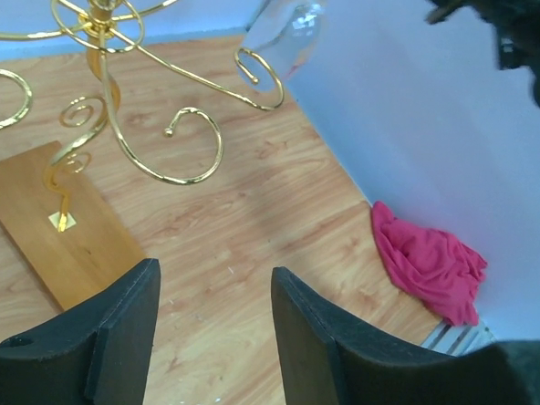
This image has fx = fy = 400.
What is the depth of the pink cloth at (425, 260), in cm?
71.0
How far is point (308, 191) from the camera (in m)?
0.721
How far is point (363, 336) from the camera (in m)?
0.082
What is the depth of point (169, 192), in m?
0.594
